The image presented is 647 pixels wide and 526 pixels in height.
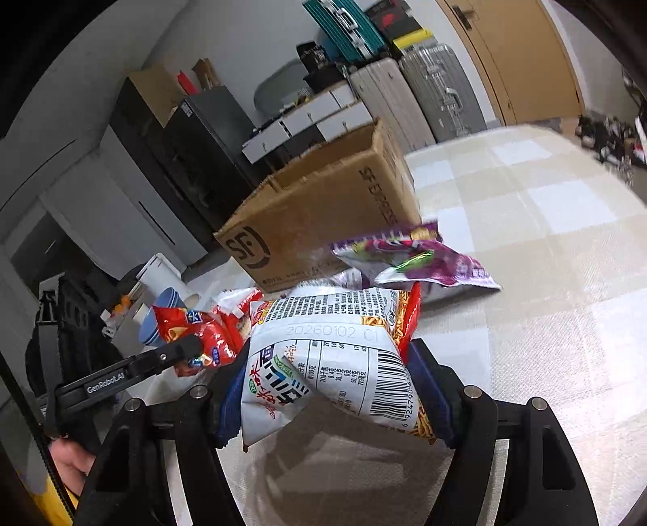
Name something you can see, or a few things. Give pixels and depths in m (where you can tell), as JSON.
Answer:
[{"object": "white noodle bag", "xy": [336, 356], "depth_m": 0.083}, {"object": "purple bag", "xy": [413, 259]}]

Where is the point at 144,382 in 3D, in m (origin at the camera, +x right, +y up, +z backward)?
(-0.373, -0.202, -0.349)

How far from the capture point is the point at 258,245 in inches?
9.69

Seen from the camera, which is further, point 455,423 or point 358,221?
point 358,221

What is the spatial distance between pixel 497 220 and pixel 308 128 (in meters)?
1.737

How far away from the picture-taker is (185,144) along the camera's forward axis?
1708 millimetres

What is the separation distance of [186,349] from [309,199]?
0.162 meters

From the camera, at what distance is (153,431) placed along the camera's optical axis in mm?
53

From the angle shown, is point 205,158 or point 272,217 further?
point 205,158

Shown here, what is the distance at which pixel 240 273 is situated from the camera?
0.432 m

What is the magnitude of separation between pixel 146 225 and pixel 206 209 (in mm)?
1315

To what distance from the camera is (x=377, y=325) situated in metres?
0.098

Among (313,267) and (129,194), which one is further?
(129,194)

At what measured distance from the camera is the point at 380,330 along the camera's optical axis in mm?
96

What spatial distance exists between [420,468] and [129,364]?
190 mm

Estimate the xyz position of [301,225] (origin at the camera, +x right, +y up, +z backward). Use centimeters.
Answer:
(-2.9, 4.7, -21.4)

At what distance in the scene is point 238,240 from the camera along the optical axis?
0.249 m

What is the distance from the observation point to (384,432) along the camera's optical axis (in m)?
0.119
